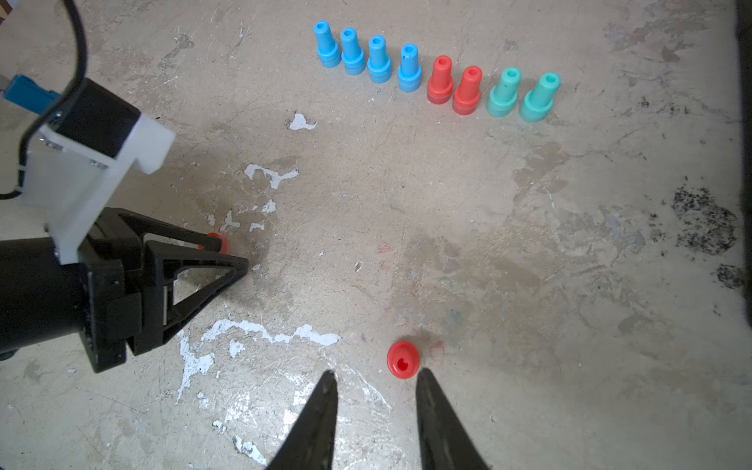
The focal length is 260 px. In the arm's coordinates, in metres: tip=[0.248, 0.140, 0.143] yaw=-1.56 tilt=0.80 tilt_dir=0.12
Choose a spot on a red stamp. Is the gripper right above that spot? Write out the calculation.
Red stamp: pixel (402, 360)
Going straight down, the gripper lands at: (391, 358)
Offset right in the image ≈ 0.008 m
Offset up in the image ≈ -0.001 m
Image right, in the arm's axes = (cos(yaw), sin(yaw)) = (cos(-1.56), sin(-1.56)) = (0.011, -1.000)
Image up, in the arm's axes = (-sin(yaw), cos(yaw)) = (1.000, 0.011)
Move = offset right × image right + offset up × image up = 0.008 × (0.011, -1.000) + (-0.001) × (1.000, 0.011) = (-0.001, -0.008) m
Goal = tip + move = (0.248, 0.140) + (-0.001, -0.008) = (0.247, 0.132) m
Distance to move = √((-0.001)² + (-0.008)²) = 0.008 m
Lined up (within 0.02 m)? 0.008 < 0.02, so yes
